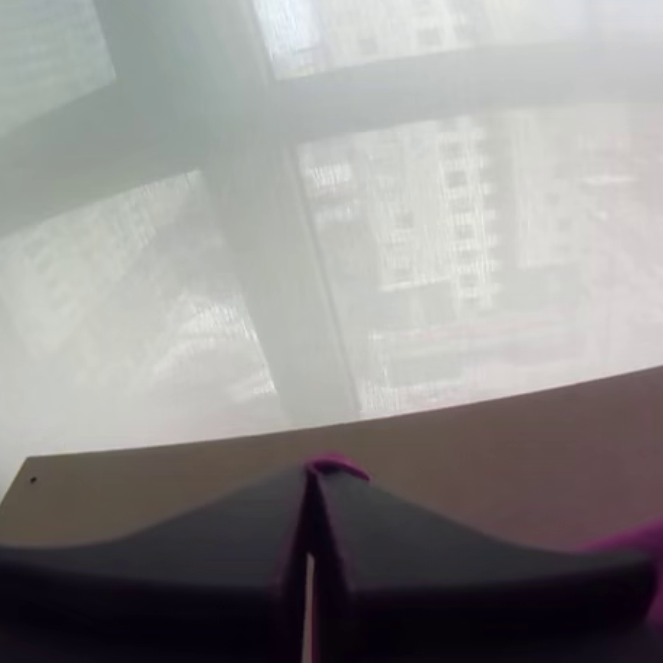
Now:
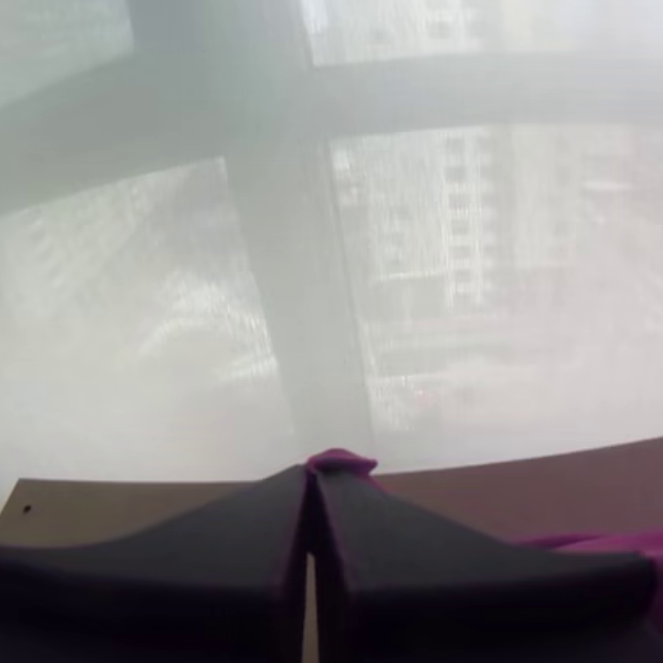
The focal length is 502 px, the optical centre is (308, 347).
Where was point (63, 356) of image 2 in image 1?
[66, 357]
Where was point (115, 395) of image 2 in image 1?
[115, 391]
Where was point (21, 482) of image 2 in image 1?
[28, 460]
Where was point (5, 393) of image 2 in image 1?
[15, 398]
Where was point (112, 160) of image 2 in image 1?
[99, 176]
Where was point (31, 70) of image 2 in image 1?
[24, 101]
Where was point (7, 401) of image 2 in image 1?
[18, 404]
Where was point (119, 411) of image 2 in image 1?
[120, 406]
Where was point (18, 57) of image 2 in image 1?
[12, 90]
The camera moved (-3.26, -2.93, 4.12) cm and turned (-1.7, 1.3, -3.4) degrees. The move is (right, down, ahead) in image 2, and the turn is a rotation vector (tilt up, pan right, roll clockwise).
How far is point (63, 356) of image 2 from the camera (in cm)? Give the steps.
Same point in image 1: (66, 357)
Lens distortion: too large to triangulate
Depth: about 47.2 cm
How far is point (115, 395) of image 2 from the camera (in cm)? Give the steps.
Same point in image 1: (115, 391)
Lens distortion: too large to triangulate
Depth: about 49.4 cm
